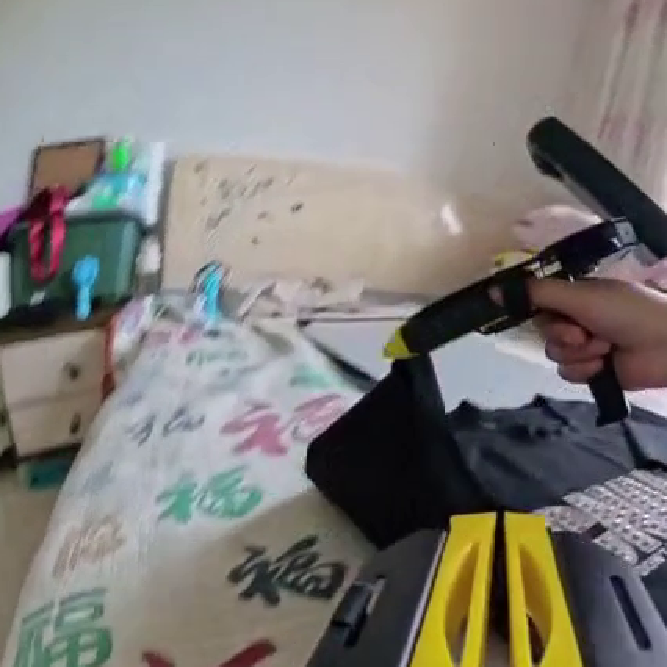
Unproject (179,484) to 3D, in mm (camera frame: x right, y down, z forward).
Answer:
(-159, 134, 424)

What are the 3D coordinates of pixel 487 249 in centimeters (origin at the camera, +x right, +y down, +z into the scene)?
(73.1, -44.8, 217.9)

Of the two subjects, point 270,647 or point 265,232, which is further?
point 265,232

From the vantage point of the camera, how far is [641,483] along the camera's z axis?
0.374 metres

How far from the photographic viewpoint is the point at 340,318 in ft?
4.713

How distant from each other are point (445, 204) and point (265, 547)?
2054 millimetres

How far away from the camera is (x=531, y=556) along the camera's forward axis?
8.2cm

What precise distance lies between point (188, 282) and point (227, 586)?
1667 mm

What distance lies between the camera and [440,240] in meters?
2.120

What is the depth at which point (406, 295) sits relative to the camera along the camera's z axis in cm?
206.0

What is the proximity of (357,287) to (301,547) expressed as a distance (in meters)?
1.473

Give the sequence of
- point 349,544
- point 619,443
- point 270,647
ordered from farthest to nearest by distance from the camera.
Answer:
1. point 619,443
2. point 349,544
3. point 270,647

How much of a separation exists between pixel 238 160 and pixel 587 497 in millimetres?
1862

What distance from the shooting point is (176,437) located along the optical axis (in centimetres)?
54.1

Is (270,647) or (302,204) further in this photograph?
(302,204)

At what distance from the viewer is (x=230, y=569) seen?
291mm

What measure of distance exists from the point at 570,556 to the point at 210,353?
39.02 inches

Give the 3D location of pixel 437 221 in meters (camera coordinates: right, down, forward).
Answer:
(0.456, -0.546, 2.121)

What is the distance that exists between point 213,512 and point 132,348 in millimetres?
1055

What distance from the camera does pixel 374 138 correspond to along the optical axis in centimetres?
201.9

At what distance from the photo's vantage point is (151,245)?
168.6cm

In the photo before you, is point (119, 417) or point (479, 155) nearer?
point (119, 417)

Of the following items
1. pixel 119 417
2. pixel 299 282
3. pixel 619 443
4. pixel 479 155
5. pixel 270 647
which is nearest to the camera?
pixel 270 647
